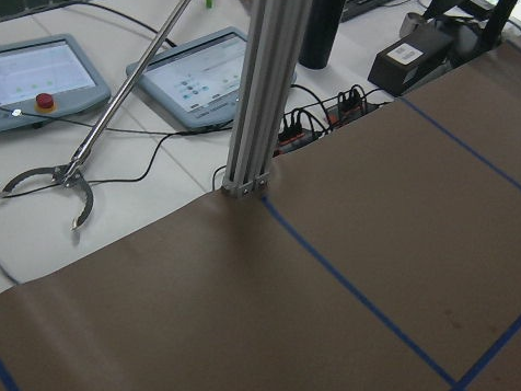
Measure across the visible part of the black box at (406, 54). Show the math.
Actual size ≈ 9.6 cm
Edge pixels: (397, 42), (422, 76)
Size in pixels = √((422 - 397)² + (76 - 42)²) = 42 px
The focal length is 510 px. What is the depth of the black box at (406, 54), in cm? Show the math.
Depth = focal length · actual size / size in pixels = 510 · 9.6 / 42 = 116.6 cm
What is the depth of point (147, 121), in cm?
95.4
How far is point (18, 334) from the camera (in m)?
0.559
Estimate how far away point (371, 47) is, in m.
1.239
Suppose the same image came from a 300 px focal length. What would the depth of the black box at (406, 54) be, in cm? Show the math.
Depth = focal length · actual size / size in pixels = 300 · 9.6 / 42 = 68.6 cm
